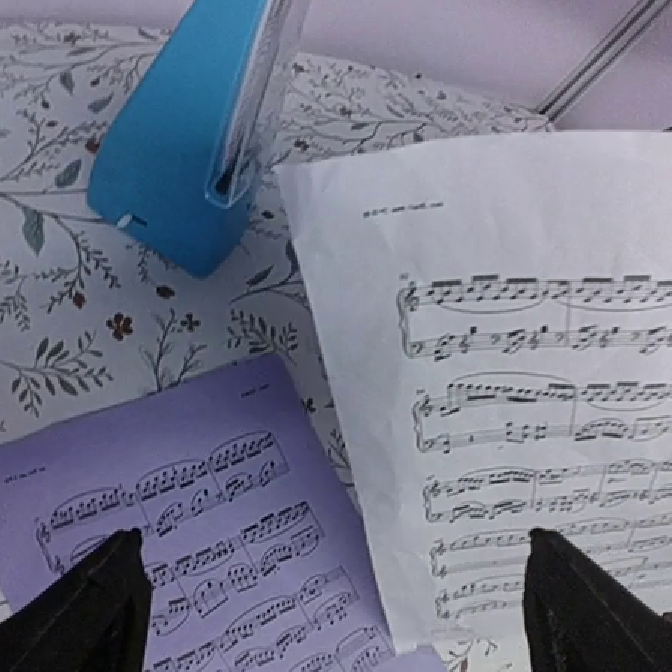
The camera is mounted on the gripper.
[request] Sorting items by how far they are from the camera, closest first, does the page @ 567,320 come after the blue metronome @ 183,158?
A. no
B. yes
[reply] A. no
[request] A bar sliding in from the left side of the image would reach which one last, the page @ 567,320 or the blue metronome @ 183,158?
A. the page
B. the blue metronome
[reply] A. the page
[request] If this photo were flipped top-to-bottom, on which side would the blue metronome @ 183,158 appear, right or left?
A. left
B. right
[reply] A. left
[request] Of the two upright gridlines in a rule-of-thirds overlay, which one, right or left, is more distant from the page @ 567,320?
A. right
B. left
[reply] B. left
[request] If a background remover erased everything farther away than the nearer of the blue metronome @ 183,158 and the page @ 567,320, would the blue metronome @ 183,158 be erased?
A. no
B. yes
[reply] B. yes
